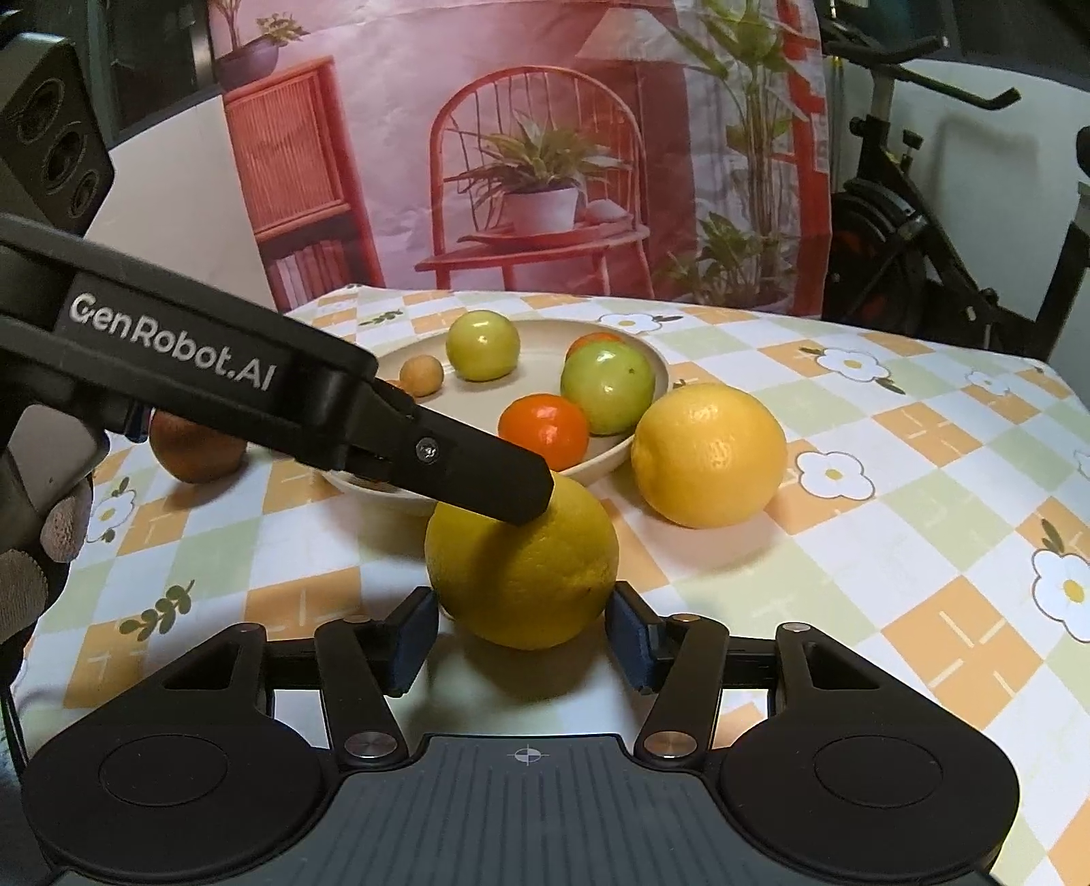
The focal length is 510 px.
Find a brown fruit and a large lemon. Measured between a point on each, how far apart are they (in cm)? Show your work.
Brown fruit: at (195, 453), depth ≈ 25.8 cm
Large lemon: at (528, 585), depth ≈ 12.0 cm
Offset across the image ≈ 19.9 cm
Depth offset = 25.8 − 12.0 = 13.8 cm
Total distance = √(offset across the image² + depth offset²) = √(19.9² + 13.8²) = 24.2 cm
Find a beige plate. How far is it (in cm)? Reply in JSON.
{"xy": [478, 404], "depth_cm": 30.2}
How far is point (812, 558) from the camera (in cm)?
17.2
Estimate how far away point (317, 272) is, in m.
0.823
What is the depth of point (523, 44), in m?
0.663
